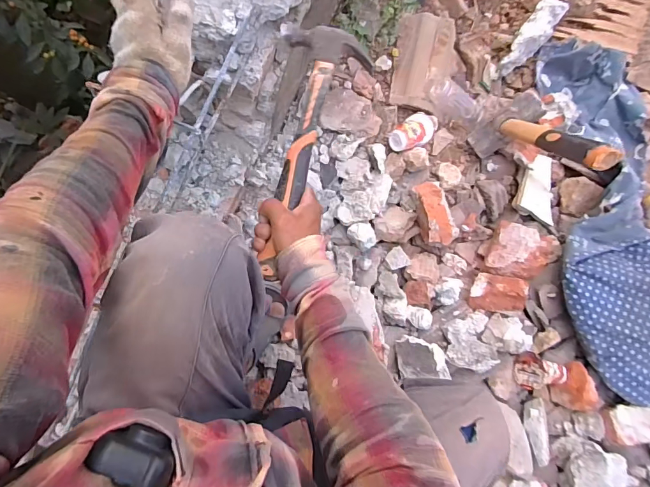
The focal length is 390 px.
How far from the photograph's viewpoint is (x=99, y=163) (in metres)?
0.321

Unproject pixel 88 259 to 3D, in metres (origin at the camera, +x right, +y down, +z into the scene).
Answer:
(-0.183, 0.012, 0.292)

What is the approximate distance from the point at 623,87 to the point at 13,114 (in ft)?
5.497

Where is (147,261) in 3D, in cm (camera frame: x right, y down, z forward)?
(-15.0, 1.5, 32.2)

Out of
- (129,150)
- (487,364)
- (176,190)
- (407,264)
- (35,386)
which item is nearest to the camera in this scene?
(35,386)

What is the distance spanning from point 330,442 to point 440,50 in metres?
0.782

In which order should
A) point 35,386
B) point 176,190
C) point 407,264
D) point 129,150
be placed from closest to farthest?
point 35,386 < point 129,150 < point 176,190 < point 407,264

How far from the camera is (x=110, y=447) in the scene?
0.225 metres

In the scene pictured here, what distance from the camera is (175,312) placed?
324 millimetres

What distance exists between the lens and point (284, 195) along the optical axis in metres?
0.456

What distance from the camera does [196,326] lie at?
33.0 cm

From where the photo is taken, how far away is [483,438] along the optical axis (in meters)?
0.476

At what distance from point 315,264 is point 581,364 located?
612 millimetres

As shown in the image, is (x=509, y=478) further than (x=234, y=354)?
Yes

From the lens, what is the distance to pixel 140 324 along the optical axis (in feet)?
1.063

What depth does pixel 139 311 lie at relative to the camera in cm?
32.2

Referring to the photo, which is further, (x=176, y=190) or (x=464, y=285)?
(x=464, y=285)

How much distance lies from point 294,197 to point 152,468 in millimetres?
306

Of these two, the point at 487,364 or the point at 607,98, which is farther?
the point at 607,98

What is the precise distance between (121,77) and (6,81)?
3.758 ft

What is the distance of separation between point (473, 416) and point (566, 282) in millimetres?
391

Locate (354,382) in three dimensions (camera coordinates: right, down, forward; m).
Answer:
(0.029, 0.135, 0.381)

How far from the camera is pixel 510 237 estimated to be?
77.6 centimetres
